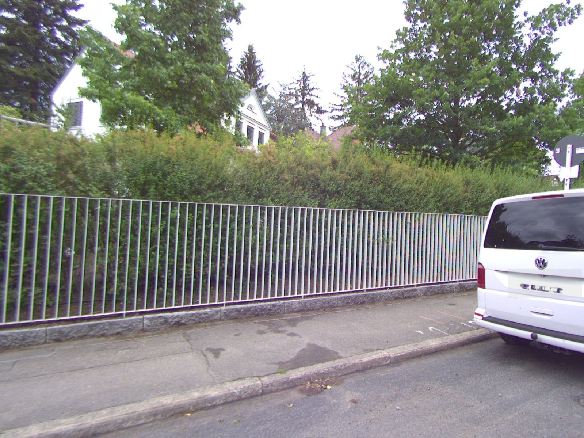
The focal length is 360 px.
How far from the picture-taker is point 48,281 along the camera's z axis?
518cm

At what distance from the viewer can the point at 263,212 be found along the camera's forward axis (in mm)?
5823

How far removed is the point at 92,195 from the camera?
4860 mm

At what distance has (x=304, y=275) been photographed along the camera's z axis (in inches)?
255

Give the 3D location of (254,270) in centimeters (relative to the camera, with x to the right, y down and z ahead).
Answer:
(-61, 80, 590)

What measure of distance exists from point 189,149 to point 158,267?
5.66 feet

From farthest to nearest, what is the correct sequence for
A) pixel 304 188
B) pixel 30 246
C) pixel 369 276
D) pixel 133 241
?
pixel 369 276, pixel 304 188, pixel 133 241, pixel 30 246

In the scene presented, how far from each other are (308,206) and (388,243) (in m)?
2.15

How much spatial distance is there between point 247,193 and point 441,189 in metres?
4.43

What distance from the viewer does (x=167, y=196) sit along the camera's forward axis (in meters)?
5.52

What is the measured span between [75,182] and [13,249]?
115 cm

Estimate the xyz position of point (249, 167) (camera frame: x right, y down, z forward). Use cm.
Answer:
(-68, -80, 596)

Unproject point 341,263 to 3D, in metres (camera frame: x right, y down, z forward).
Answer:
(0.91, 0.78, 6.47)

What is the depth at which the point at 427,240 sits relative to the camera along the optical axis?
295 inches

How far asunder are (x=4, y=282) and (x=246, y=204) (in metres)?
3.15

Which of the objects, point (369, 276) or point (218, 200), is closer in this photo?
point (218, 200)

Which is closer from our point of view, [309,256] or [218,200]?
[218,200]

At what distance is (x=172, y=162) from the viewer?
520 cm

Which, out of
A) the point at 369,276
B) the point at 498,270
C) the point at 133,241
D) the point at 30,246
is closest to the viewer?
the point at 498,270

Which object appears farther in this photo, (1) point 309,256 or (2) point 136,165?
(1) point 309,256

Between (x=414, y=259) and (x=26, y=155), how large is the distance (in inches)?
266

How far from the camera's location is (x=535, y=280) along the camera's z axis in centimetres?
377

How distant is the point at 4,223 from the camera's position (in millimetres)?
4382
